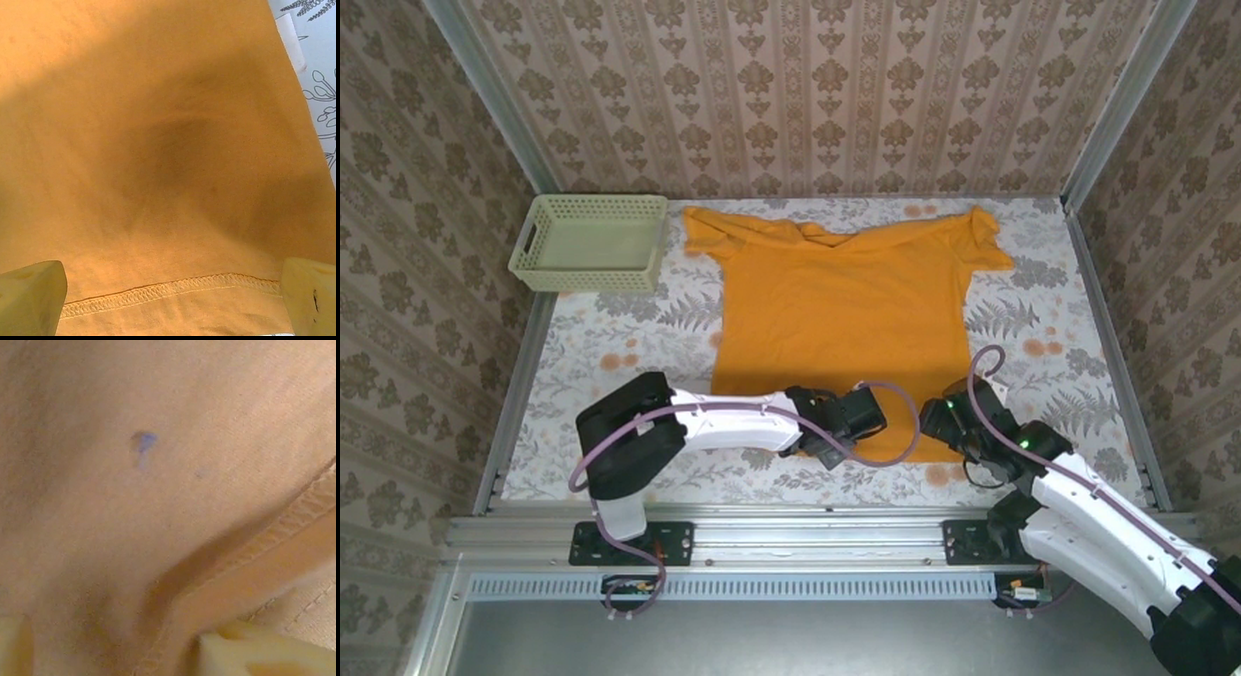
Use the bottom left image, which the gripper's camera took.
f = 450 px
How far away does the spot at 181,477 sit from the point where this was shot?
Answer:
3.9 inches
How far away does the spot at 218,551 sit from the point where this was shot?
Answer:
4.0 inches
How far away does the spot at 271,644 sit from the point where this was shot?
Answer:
3.2 inches
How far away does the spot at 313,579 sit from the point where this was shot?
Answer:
4.0 inches
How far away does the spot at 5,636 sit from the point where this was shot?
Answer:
3.1 inches
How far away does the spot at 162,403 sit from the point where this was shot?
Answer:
3.8 inches
